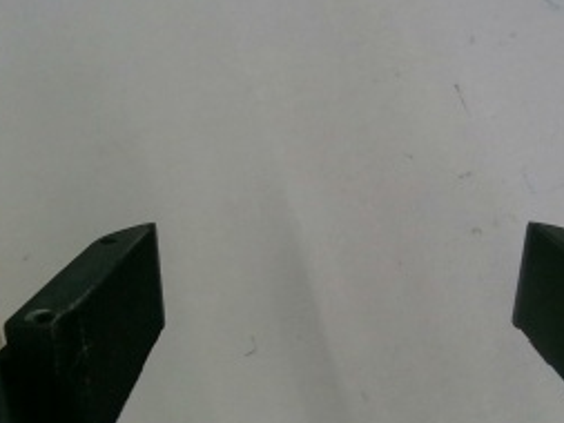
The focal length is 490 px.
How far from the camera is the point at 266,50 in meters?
0.239

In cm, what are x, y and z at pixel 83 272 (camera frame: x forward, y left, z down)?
(8.0, 3.2, 1.0)

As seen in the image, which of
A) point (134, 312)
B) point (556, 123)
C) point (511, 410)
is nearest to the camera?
point (134, 312)

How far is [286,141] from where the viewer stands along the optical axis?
230 millimetres

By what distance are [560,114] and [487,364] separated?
0.416ft

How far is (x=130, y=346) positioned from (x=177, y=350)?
131 mm

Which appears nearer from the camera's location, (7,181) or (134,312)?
(134,312)

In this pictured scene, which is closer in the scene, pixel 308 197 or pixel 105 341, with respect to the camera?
pixel 105 341

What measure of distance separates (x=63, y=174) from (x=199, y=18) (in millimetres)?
100

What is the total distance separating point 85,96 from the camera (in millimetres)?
233

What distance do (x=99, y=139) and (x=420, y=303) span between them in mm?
166

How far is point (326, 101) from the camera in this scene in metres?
0.234

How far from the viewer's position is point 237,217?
0.730 ft

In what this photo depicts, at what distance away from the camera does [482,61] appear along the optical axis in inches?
9.43

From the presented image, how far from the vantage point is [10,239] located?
220 mm

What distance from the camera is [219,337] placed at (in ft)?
0.696

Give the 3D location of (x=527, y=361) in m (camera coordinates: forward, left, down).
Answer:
(0.211, -0.110, 0.067)

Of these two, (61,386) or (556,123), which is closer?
(61,386)

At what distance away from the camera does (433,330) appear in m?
0.214

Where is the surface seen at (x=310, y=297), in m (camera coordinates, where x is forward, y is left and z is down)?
(0.216, -0.013, 0.038)

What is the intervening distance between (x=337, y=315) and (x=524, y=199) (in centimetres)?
10.5

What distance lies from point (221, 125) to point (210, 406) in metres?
0.127

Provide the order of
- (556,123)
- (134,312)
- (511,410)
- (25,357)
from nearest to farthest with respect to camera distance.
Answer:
(25,357) → (134,312) → (511,410) → (556,123)
